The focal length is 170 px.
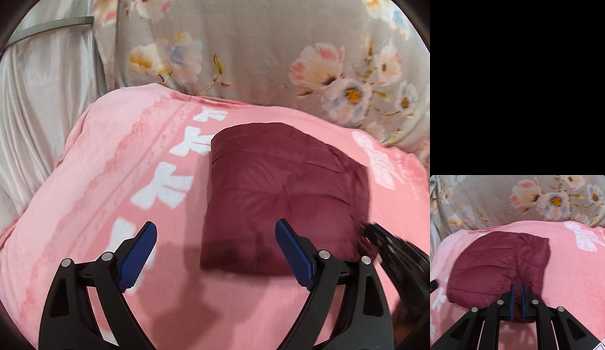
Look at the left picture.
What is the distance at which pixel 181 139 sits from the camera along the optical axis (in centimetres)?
40.2

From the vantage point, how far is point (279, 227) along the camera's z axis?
4.03 inches

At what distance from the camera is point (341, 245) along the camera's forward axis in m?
0.136

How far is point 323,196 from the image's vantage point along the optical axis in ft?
0.575

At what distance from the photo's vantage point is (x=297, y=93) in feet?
1.446

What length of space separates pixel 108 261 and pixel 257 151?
0.700 feet

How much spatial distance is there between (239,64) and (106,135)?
43.0cm

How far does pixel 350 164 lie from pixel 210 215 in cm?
27.0

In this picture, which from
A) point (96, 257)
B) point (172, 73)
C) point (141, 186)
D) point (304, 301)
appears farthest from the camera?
point (172, 73)

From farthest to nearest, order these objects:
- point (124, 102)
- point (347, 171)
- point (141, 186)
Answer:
point (124, 102) > point (141, 186) > point (347, 171)

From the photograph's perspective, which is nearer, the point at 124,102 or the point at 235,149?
the point at 235,149

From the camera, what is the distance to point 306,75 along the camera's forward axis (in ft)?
1.231

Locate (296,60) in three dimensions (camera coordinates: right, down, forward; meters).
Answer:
(0.234, -0.325, 0.347)

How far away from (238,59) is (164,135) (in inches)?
12.22

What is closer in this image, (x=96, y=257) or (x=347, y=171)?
(x=96, y=257)

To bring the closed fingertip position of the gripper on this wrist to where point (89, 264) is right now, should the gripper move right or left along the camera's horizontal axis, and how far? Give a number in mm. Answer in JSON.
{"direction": "left", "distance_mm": 66}

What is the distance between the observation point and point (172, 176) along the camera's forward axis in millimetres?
313

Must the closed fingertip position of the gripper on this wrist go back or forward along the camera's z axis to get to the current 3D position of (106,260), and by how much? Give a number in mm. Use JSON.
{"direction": "back", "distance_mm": 70}

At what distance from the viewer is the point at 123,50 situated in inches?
15.06

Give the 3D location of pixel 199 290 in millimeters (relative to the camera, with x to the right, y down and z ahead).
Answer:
(-19, 140, 164)

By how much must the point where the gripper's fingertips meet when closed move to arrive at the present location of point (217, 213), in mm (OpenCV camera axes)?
(3, 9, 51)

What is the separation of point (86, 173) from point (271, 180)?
0.387 metres

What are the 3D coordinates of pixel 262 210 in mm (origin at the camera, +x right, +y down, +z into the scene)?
(53, 40, 174)

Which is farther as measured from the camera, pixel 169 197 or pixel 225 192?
pixel 169 197

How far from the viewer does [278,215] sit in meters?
0.172

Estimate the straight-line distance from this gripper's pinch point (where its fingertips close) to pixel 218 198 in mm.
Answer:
63

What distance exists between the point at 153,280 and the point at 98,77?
638mm
